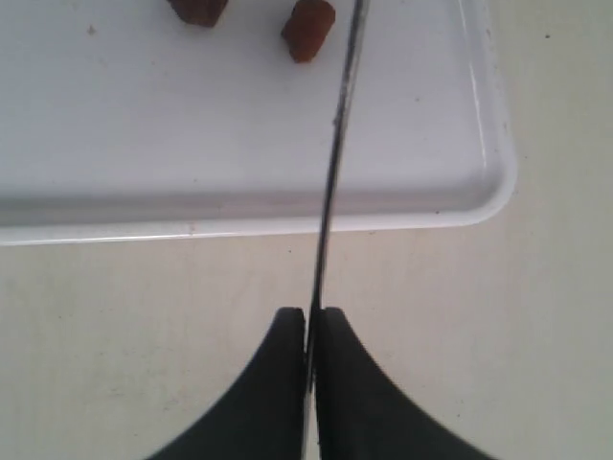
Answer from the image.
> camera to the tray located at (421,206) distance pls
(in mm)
203 mm
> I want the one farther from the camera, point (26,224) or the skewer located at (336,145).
the skewer located at (336,145)
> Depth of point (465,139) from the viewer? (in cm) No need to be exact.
22 cm
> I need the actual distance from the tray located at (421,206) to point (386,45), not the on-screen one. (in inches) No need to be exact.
3 in
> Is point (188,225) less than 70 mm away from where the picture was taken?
no
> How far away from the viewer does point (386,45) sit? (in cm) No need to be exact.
22 cm
